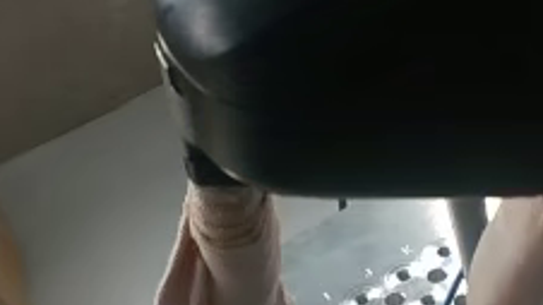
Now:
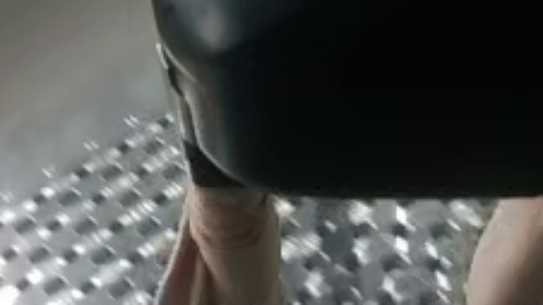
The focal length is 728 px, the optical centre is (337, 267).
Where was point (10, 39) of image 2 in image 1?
[138, 201]
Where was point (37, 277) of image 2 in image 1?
out of view
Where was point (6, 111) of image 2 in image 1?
[126, 267]
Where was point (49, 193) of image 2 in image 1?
out of view
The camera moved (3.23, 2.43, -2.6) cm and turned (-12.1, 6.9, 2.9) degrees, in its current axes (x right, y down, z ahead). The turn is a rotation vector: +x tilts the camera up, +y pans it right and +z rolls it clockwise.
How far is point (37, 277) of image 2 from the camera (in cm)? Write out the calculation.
Match in image 1: out of view, so can't triangulate
Estimated depth ≈ 27.7 cm
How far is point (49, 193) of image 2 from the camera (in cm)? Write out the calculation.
Match in image 1: out of view, so can't triangulate
Estimated depth ≈ 30.4 cm
